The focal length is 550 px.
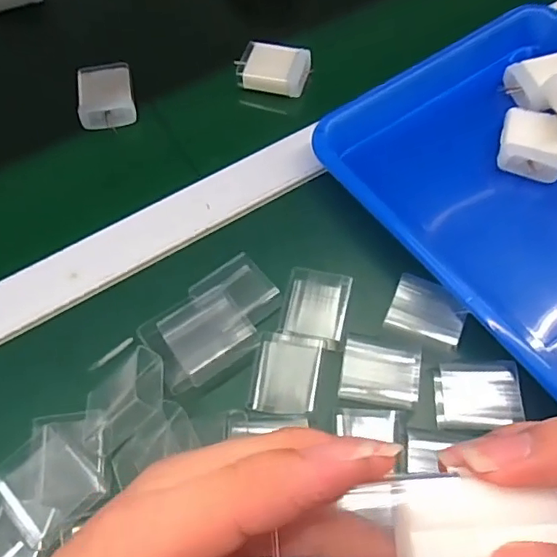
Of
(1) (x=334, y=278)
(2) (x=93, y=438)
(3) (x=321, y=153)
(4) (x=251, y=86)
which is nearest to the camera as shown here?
(2) (x=93, y=438)

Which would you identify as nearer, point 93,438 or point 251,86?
point 93,438

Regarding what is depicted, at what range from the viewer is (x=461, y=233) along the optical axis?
386 millimetres

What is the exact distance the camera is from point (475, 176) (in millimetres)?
406

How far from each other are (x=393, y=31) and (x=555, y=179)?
0.40 m

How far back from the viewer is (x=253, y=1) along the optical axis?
1182 millimetres

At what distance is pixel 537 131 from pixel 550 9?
5.25 inches

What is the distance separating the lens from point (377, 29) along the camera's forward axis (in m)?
0.70

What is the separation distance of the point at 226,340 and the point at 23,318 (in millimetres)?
139

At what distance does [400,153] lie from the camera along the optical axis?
0.42 m

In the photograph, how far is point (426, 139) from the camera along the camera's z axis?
0.42m

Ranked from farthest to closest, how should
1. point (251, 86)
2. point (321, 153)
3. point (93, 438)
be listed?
point (251, 86) > point (321, 153) > point (93, 438)

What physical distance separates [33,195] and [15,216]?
22mm

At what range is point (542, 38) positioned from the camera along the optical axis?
0.44 meters

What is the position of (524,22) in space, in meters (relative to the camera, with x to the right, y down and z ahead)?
(0.196, -0.204, 0.437)

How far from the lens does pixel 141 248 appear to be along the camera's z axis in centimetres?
37.8

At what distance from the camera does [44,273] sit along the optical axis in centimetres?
36.4

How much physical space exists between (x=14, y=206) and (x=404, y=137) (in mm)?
314

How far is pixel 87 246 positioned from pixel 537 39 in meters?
0.39

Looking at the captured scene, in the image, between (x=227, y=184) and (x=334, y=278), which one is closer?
(x=334, y=278)

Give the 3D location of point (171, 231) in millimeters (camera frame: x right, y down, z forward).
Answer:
(-75, -33, 382)

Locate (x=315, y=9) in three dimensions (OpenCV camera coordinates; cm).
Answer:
(7.5, -55.2, 112.4)

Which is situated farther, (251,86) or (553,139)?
(251,86)
